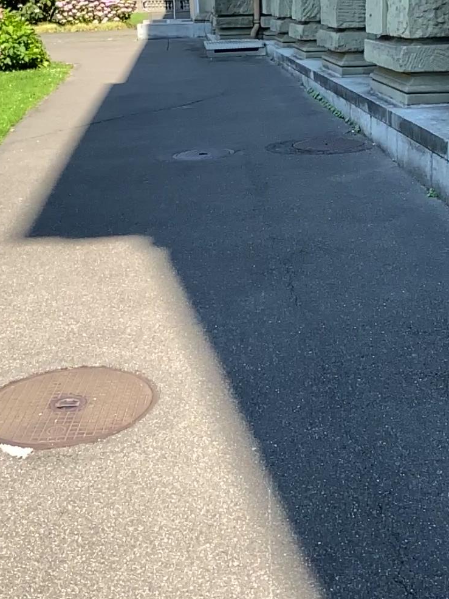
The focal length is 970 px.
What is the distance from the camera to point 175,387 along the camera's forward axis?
3763 millimetres

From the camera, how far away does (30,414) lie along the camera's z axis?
3577 mm

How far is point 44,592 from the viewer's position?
8.55 ft

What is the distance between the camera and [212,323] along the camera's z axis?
4.40 meters

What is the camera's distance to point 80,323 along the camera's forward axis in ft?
15.0

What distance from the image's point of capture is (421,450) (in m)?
3.12

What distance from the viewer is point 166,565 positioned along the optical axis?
267 centimetres

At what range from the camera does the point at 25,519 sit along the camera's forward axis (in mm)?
2938

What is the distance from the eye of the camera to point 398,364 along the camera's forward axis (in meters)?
3.79

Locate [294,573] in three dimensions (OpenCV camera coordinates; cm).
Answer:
(18, 70, 258)
